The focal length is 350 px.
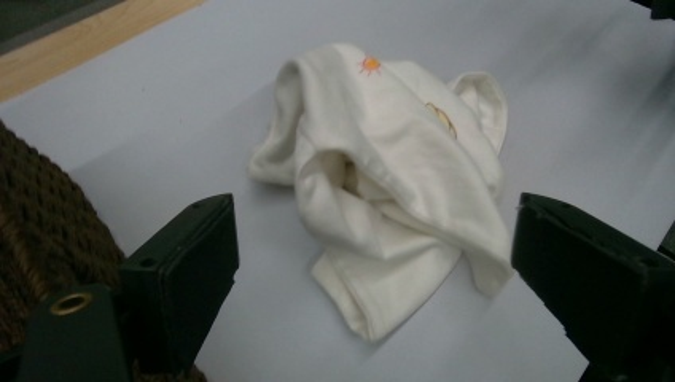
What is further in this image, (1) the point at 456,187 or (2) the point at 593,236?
(1) the point at 456,187

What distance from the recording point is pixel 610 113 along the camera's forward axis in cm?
34.4

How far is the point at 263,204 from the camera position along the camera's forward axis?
0.29 meters

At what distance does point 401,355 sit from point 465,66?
0.967 feet

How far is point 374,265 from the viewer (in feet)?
0.83

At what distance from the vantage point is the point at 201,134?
316 millimetres

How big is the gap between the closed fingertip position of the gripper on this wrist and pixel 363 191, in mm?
127

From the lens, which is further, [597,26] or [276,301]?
[597,26]

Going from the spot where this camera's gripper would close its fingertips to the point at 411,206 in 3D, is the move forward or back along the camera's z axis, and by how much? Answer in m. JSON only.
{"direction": "forward", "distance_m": 0.112}

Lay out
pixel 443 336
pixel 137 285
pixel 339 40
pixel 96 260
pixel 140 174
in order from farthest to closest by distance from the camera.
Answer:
1. pixel 339 40
2. pixel 140 174
3. pixel 443 336
4. pixel 96 260
5. pixel 137 285

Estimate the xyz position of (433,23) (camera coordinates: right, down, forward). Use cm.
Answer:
(11.1, -19.6, 39.9)

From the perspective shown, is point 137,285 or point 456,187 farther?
point 456,187

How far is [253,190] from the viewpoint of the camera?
0.29 meters

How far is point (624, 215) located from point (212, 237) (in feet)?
1.14

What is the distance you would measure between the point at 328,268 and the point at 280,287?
0.04 metres

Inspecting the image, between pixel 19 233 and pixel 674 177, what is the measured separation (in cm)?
47.1

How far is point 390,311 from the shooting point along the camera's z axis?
24.8 centimetres

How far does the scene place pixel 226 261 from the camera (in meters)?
0.09

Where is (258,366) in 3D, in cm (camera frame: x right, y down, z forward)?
(-5.3, 11.8, 23.0)

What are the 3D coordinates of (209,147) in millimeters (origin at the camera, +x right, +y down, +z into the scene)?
(-115, -40, 310)

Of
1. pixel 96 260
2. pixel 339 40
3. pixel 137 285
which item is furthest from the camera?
pixel 339 40

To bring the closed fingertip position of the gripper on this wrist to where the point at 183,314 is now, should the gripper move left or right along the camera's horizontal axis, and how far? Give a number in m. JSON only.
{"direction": "left", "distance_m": 0.040}

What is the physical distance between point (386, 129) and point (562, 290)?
0.16m

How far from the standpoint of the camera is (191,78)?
13.66 inches

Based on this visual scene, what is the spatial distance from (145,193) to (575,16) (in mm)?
510

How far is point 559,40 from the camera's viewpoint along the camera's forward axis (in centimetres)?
39.2

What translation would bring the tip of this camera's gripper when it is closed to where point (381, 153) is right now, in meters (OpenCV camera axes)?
(0.019, -0.032, 0.112)
